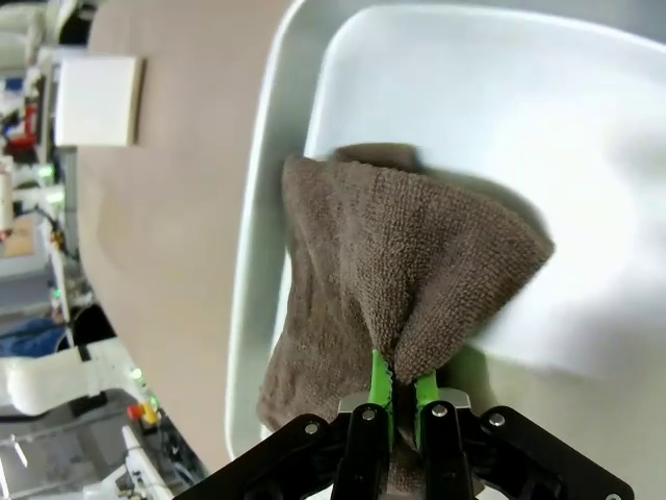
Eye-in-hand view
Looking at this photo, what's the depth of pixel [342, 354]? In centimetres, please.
Pixel [342, 354] sits about 17.4 centimetres away.
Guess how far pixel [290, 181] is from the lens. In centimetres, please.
Roughly 18.2 centimetres.
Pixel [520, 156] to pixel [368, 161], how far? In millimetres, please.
Straight line: 68 millimetres.
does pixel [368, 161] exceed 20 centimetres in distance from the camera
no
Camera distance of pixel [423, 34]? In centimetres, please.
Approximately 14.1 centimetres.
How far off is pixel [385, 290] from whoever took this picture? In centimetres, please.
Approximately 13.6 centimetres.
